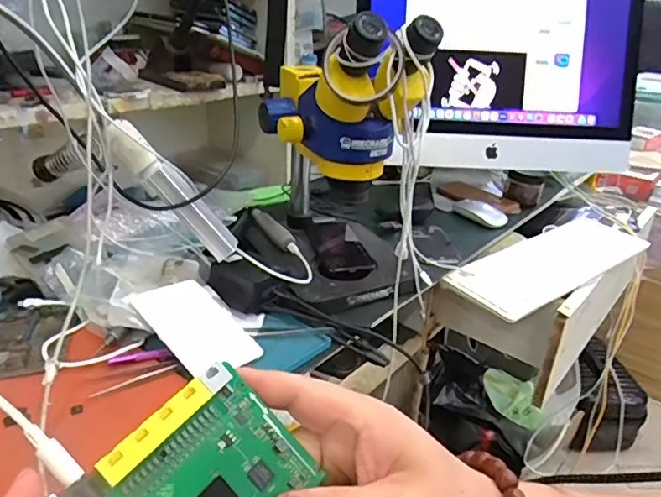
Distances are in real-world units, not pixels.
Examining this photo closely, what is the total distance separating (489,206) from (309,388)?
2.740 feet

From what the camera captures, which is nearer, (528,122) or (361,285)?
(361,285)

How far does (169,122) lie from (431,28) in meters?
0.713

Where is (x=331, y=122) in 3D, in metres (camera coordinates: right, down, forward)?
(0.002, -0.152, 0.633)

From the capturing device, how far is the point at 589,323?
104.2cm

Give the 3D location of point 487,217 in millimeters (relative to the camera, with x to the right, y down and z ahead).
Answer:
(303, -61, 1007)

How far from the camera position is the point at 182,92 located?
2.620 feet

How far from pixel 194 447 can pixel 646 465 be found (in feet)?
5.446

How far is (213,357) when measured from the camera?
1.828ft

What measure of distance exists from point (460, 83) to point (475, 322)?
0.461m

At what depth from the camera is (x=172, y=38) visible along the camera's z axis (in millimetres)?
832

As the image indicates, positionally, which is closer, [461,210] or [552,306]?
[552,306]

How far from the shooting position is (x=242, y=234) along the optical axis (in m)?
0.835

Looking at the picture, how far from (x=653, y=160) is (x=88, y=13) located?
176.3cm

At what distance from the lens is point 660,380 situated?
170.8cm

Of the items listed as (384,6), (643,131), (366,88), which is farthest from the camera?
(643,131)

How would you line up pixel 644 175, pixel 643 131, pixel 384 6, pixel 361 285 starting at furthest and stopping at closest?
1. pixel 643 131
2. pixel 644 175
3. pixel 384 6
4. pixel 361 285

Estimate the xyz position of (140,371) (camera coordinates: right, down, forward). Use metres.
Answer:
(-0.199, 0.128, 0.545)

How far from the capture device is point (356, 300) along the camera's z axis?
0.704 meters

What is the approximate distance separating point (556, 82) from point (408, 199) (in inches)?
22.50

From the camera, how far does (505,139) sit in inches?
39.75

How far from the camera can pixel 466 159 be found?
1.013 metres

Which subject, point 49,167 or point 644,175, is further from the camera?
point 644,175
